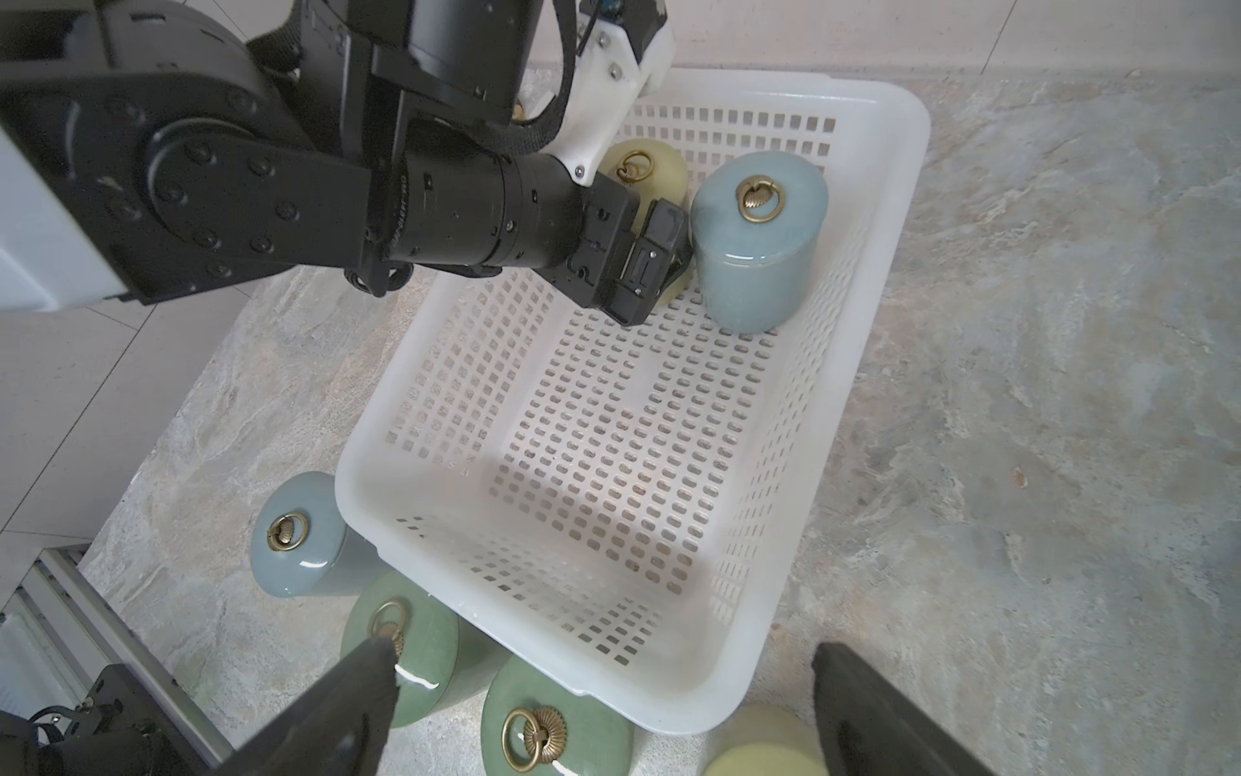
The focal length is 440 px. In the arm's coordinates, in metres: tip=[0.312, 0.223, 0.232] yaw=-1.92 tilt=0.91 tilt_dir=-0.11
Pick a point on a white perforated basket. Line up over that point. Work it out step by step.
White perforated basket: pixel (900, 202)
Going straight down, the gripper lands at: (701, 627)
Offset right in the picture ~ 0.131 m
Offset up in the picture ~ 0.196 m
Picture right, in the arm's axes = (cos(yaw), sin(yaw)) = (cos(-1.92), sin(-1.92)) = (-0.342, -0.940)
Picture up, in the arm's axes = (-sin(yaw), cos(yaw)) = (0.940, -0.342)
Move = offset right * picture right + offset up * picture up = 0.131 * (-0.342, -0.940) + 0.196 * (0.940, -0.342) = (0.139, -0.190) m
New position = tip + move = (0.312, 0.223) + (0.139, -0.190) = (0.451, 0.033) m
Length of the move = sqrt(0.139**2 + (-0.190)**2) = 0.235 m
Lined up before moving (within 0.02 m)? 0.235 >= 0.02, so no
